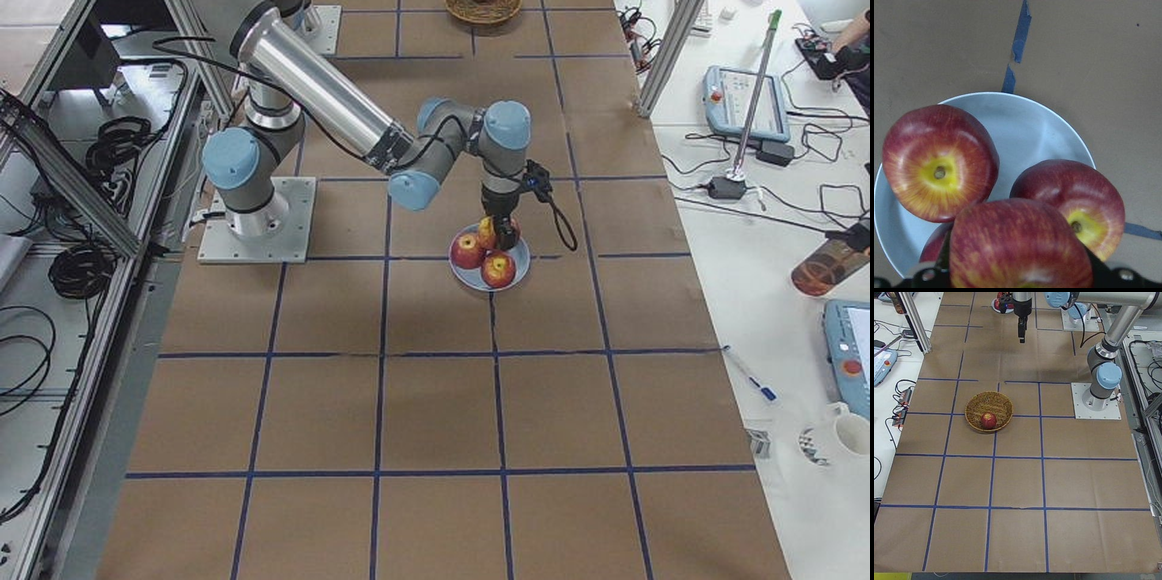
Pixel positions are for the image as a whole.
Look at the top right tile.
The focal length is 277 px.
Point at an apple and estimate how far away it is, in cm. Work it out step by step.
Location: (1018, 243)
Endpoints: (950, 242), (1080, 242)
Size in the image = 1080 - 950 = 130 px
Real size: about 5.4 cm
Distance from the camera = focal length * real size / size in the image = 277 * 5.4 / 130 = 11.5 cm
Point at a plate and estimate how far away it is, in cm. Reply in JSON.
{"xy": [1036, 122], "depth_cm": 22.8}
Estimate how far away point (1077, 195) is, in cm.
17.6
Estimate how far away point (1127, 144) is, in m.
0.247
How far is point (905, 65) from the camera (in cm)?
22.6
